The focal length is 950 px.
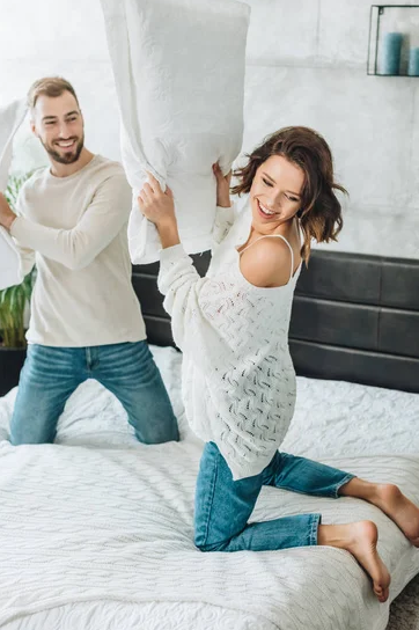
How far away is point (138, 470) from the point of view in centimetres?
264

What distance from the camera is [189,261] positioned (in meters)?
2.11

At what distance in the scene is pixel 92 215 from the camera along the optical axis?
2674mm

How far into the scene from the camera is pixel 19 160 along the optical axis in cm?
388

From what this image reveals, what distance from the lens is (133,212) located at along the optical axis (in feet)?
7.05

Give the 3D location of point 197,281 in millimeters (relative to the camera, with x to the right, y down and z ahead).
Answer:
(-27, -73, 2080)

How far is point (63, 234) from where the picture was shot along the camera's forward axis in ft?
8.72

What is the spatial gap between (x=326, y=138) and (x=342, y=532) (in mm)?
1591

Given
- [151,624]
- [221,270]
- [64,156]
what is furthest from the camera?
[64,156]

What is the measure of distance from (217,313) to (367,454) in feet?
2.84

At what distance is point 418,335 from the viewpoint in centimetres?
319

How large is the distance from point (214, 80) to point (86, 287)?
2.92ft

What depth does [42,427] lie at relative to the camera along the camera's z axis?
283 cm

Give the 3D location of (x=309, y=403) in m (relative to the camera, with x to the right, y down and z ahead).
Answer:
(0.33, 0.29, 3.09)

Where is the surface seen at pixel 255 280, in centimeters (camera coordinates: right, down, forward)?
(10, -7, 202)

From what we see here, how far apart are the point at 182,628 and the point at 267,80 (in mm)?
2124

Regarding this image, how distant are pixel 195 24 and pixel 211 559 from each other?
118cm

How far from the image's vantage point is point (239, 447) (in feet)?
6.92

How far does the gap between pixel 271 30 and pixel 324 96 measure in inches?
12.1

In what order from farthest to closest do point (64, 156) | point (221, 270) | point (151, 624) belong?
1. point (64, 156)
2. point (221, 270)
3. point (151, 624)

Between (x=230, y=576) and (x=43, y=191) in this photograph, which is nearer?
(x=230, y=576)

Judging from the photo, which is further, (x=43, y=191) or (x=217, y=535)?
(x=43, y=191)

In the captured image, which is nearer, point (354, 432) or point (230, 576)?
point (230, 576)
